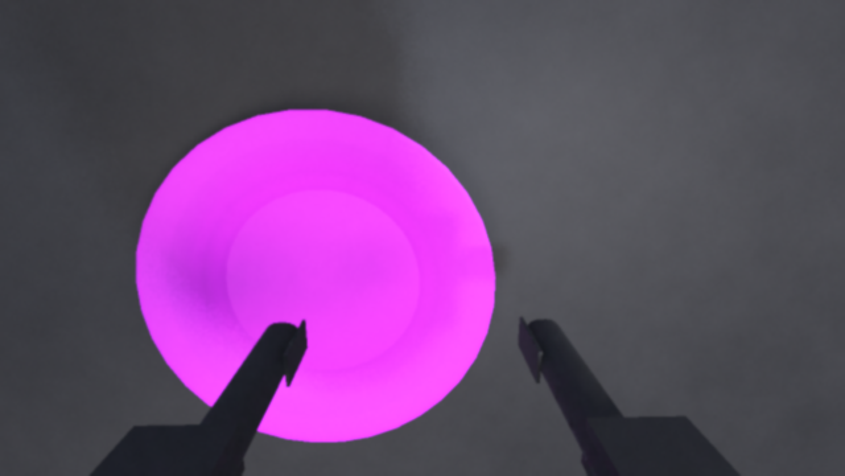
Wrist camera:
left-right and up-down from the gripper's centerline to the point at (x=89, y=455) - 0.23 meters left, 0.16 meters down.
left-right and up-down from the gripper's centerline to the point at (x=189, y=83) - 0.12 meters left, 0.09 meters up.
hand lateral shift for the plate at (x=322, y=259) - 0.06 meters left.
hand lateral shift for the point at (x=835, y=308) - 0.29 meters right.
